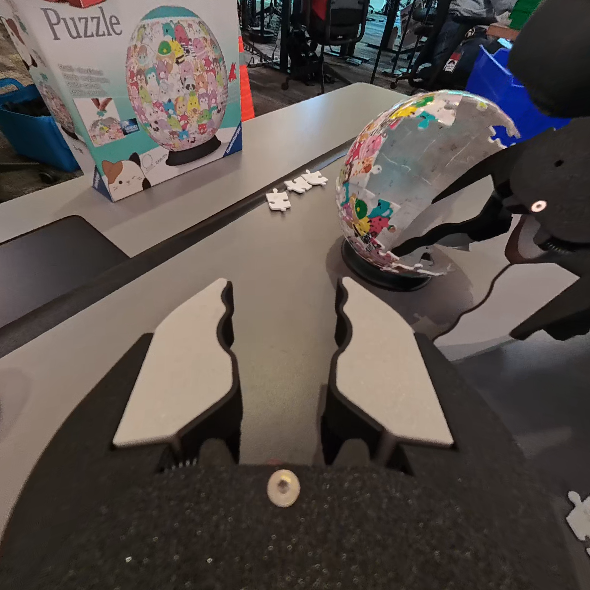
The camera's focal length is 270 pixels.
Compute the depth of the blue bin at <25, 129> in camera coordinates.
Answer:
132.0 cm.
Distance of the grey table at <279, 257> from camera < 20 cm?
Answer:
No.
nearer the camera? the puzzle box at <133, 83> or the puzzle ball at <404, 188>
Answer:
The puzzle ball.
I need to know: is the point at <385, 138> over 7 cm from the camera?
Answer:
Yes.
